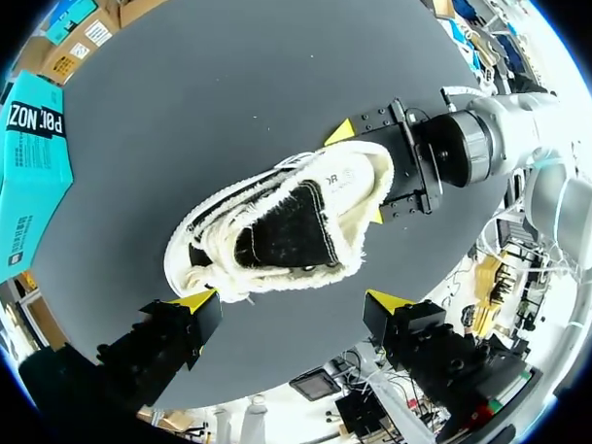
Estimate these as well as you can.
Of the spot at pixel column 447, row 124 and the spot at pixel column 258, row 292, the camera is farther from the spot at pixel column 258, row 292.
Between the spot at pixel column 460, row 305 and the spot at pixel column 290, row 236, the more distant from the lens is the spot at pixel column 460, row 305.
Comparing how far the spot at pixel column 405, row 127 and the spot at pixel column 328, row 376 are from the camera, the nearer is the spot at pixel column 405, row 127.
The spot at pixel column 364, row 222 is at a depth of 17.7 centimeters.
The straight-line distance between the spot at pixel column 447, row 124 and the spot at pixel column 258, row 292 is 27.0 centimeters.
